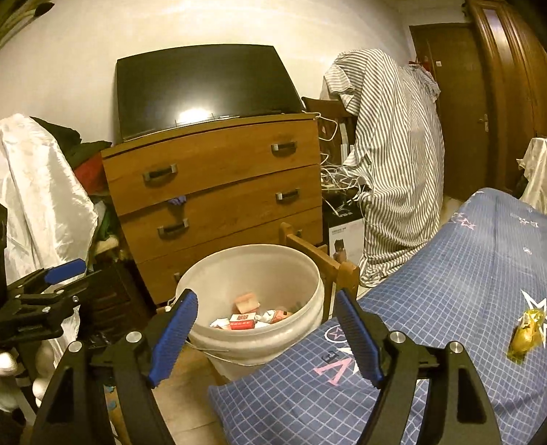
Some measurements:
Is the spot at <404, 173> located more distant from the camera compared to the checked blue bedspread @ <449, 282>? Answer yes or no.
yes
From the camera's point of view, is the spot at <345, 264> more than 30 inches away? Answer yes or no.
no
What distance is the spot at <321, 370> from the camera at?
8.3 inches
Checking: how far is the spot at <117, 256> from my camera right now?
24.4 inches
How far off is the spot at <439, 212> from whoever took this picture?
53.6 inches
If I'm looking through this camera, how far away is the spot at <225, 337>?
9.6 inches
Let me know the depth of the spot at <319, 125>.
44.0 inches
Kindly provide the distance between the spot at <345, 264> and the checked blue bedspread @ <449, 282>.
8.3 inches
